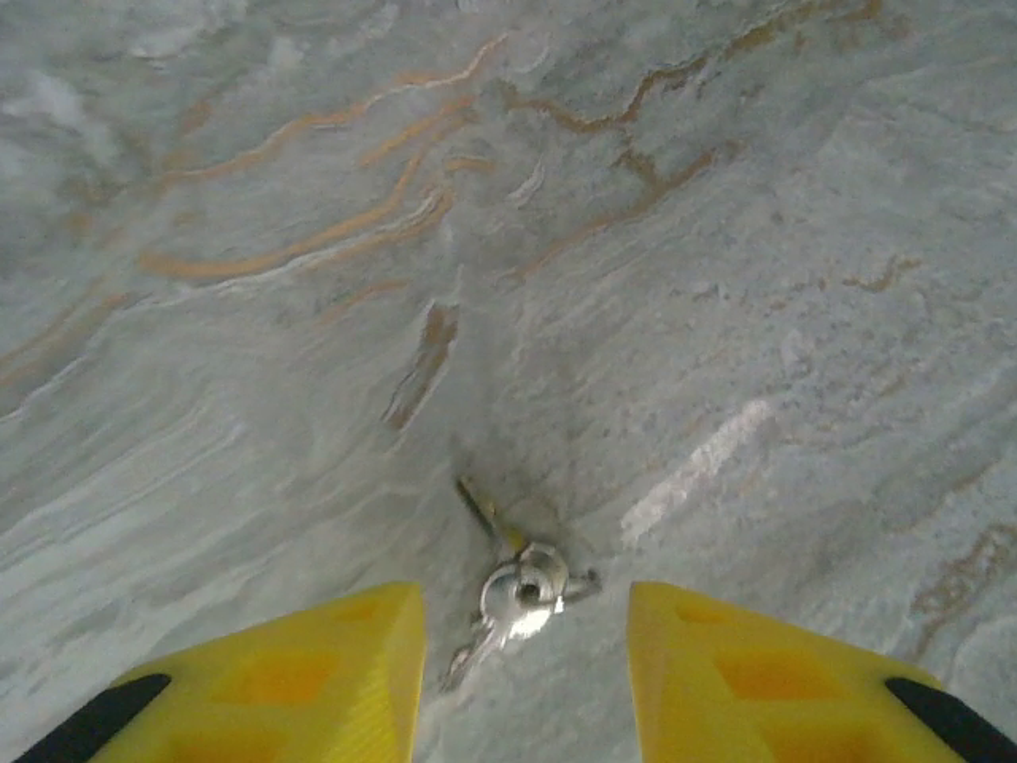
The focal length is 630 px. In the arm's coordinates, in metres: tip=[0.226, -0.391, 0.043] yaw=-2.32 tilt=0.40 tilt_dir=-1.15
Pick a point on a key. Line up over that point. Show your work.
Key: at (523, 587)
Going straight down, the gripper lands at: (496, 553)
Offset right in the picture: about 0.005 m
Offset up in the picture: about -0.007 m
Picture right, in the arm's axes = (cos(yaw), sin(yaw)) = (cos(-2.32), sin(-2.32)) = (-0.681, -0.732)
Picture up, in the arm's axes = (-sin(yaw), cos(yaw)) = (0.732, -0.681)
Move = offset right * picture right + offset up * picture up = 0.005 * (-0.681, -0.732) + (-0.007) * (0.732, -0.681) = (-0.009, 0.001) m
Target = tip + move = (0.226, -0.391) + (-0.009, 0.001) = (0.217, -0.390) m
Distance to move = sqrt((-0.009)^2 + 0.001^2) = 0.009 m
Lined up to begin with (within 0.02 m)? 0.009 < 0.02, so yes
